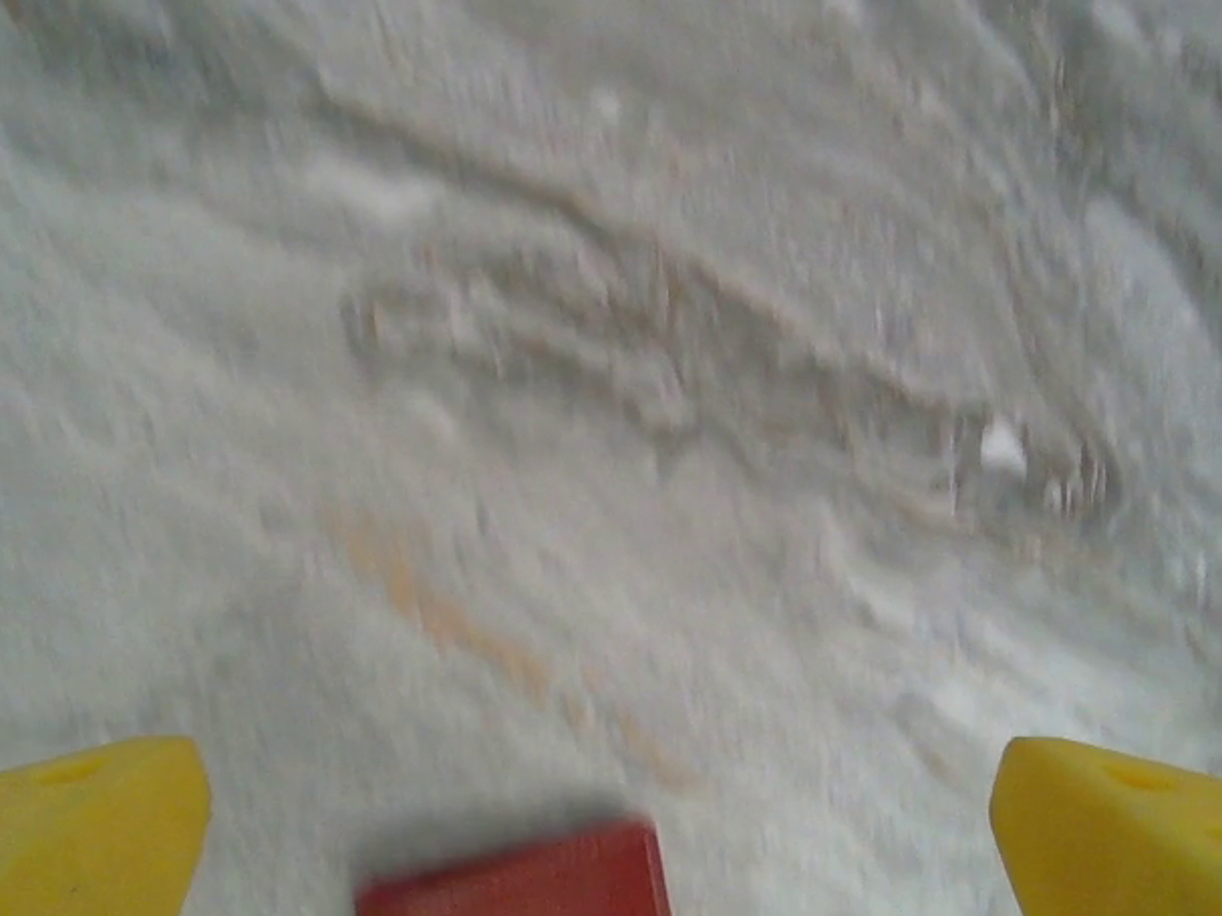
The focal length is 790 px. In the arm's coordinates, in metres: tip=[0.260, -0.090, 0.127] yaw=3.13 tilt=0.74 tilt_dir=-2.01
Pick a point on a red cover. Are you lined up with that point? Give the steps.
Red cover: pixel (580, 900)
Going straight down, the gripper lands at: (436, 717)
Error right in the image ≈ 0.036 m
Error up in the image ≈ -0.045 m
Image right, in the arm's axes = (cos(yaw), sin(yaw)) = (cos(3.13), sin(3.13)) = (-1.000, 0.012)
Image up, in the arm's axes = (-sin(yaw), cos(yaw)) = (-0.012, -1.000)
Move = error right × image right + error up × image up = 0.036 × (-1.000, 0.012) + (-0.045) × (-0.012, -1.000) = (-0.035, 0.045) m
Goal = tip + move = (0.260, -0.090) + (-0.035, 0.045) = (0.225, -0.045) m
Length of the move = √((-0.035)² + 0.045²) = 0.057 m
Lined up (within 0.02 m)? 0.057 ≥ 0.02, so no
